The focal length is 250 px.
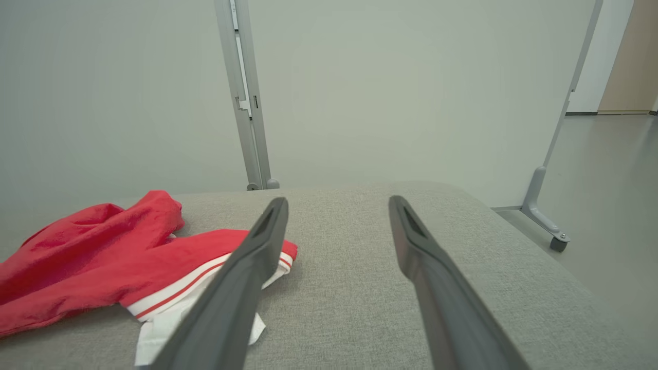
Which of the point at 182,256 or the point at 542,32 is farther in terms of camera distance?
the point at 542,32

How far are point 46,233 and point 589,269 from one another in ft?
4.090

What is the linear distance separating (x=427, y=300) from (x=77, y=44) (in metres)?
0.937

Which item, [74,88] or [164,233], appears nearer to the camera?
[164,233]

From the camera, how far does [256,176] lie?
815mm

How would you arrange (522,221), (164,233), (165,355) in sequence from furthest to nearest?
1. (522,221)
2. (164,233)
3. (165,355)

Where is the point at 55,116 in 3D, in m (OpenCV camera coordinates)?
(-0.764, -0.192, 0.671)

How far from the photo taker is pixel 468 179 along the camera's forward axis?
88.9 cm

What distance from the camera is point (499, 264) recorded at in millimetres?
297

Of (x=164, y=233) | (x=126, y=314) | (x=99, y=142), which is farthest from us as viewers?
(x=99, y=142)

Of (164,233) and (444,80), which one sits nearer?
(164,233)

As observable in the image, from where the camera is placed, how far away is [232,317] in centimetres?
6.4

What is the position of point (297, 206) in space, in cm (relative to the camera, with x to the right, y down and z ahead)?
(-5.0, 3.7, 41.8)

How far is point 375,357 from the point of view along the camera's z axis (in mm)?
205

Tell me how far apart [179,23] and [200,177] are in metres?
0.420

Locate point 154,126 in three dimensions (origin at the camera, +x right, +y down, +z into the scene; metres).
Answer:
(-0.497, -0.167, 0.713)

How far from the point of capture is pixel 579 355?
7.78 inches

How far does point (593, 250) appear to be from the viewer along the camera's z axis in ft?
2.695

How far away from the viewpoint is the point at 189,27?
2.037 feet

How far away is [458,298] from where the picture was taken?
0.207ft

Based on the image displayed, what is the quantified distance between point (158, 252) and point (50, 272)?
11.4 centimetres

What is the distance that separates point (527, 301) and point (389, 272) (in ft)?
0.453

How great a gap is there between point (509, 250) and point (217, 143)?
0.741 metres
